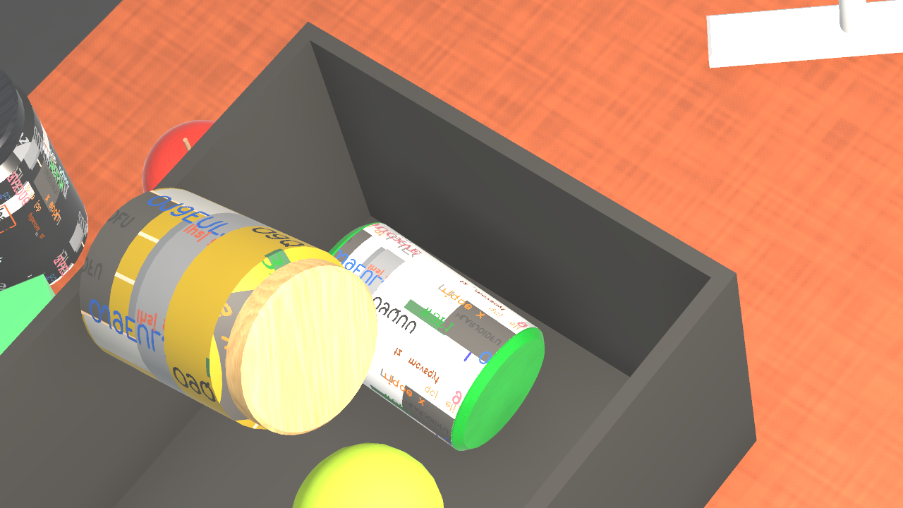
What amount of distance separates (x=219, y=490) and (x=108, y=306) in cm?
18.0

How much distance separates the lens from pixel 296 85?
4.258ft

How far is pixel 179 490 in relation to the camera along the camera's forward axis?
1.360 meters

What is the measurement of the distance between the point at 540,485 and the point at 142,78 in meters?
0.358

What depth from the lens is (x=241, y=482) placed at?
1.356 metres

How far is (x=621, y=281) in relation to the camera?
1258 mm

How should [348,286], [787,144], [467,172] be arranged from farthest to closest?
1. [787,144]
2. [467,172]
3. [348,286]

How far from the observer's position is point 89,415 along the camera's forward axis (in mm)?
1295

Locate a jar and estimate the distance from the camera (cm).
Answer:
[228, 311], 115.6 cm

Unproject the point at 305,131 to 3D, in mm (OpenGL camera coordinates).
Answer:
(-74, 62, -1327)

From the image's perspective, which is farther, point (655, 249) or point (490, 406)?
point (490, 406)

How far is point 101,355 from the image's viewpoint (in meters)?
1.277

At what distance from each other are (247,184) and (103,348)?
12.2 centimetres

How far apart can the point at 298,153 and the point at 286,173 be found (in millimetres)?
12

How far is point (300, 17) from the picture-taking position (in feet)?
4.948

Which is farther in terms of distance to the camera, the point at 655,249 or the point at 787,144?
the point at 787,144

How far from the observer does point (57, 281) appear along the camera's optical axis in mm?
1441

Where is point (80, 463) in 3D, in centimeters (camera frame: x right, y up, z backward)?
(-18.6, -10.6, -131.2)
